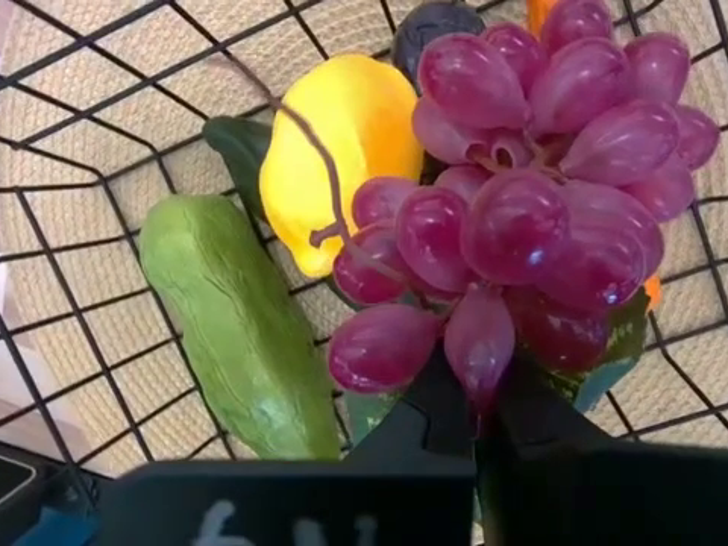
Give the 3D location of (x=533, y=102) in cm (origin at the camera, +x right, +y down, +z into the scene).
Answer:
(3.7, -3.7, 10.4)

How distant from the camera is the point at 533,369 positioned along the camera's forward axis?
0.09 m

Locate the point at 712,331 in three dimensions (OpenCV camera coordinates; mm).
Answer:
(147, 25, 193)

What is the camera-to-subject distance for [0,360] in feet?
0.85

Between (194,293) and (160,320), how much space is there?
0.213 feet

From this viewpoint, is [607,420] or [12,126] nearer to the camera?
[607,420]

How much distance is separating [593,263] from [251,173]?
141 millimetres

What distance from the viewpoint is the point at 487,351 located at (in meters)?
0.09

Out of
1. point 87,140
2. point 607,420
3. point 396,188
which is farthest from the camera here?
point 87,140

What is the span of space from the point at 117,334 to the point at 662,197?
0.24m

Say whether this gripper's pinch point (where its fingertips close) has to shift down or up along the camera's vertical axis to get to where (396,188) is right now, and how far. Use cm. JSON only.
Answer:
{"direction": "up", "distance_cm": 4.0}

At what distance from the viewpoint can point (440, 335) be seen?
10.1 cm

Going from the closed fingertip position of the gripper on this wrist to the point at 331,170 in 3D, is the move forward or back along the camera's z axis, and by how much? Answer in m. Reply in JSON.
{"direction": "forward", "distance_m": 0.045}

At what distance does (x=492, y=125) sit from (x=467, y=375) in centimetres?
5.6

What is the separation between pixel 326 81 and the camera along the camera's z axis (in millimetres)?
154

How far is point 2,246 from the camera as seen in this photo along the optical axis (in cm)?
24.5

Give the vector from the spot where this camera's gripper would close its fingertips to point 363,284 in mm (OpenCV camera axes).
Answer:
(-20, -16, 5)

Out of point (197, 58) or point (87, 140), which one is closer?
point (197, 58)

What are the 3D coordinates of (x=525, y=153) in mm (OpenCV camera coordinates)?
(36, -26, 106)

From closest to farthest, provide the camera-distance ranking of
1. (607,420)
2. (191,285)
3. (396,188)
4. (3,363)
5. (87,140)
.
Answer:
(396,188), (191,285), (607,420), (87,140), (3,363)

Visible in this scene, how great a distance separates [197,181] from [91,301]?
0.08 m

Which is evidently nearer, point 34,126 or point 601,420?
point 601,420

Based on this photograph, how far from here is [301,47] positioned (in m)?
0.21

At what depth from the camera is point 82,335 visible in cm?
24.6

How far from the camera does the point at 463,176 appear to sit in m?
0.11

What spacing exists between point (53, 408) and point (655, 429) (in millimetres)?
287

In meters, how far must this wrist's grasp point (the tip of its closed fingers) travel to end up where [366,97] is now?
0.09
